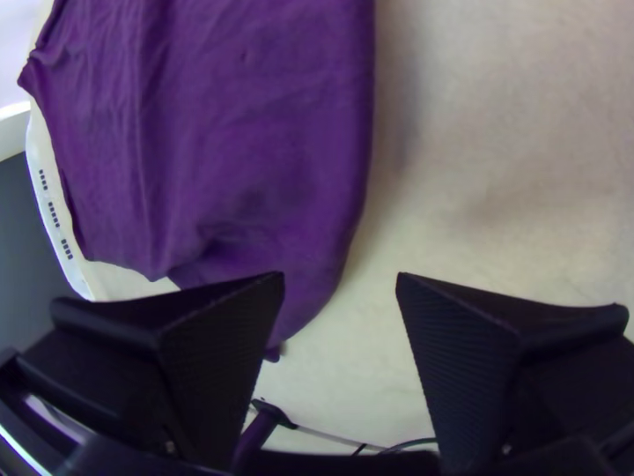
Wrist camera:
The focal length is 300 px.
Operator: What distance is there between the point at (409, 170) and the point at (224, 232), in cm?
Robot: 11.0 cm
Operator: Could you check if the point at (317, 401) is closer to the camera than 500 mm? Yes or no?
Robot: Yes
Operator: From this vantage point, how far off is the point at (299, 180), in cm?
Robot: 13.4 cm
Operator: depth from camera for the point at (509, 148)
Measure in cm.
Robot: 9.6 cm
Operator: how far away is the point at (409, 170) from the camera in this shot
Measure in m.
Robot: 0.121 m
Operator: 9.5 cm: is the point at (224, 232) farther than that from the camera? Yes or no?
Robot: Yes
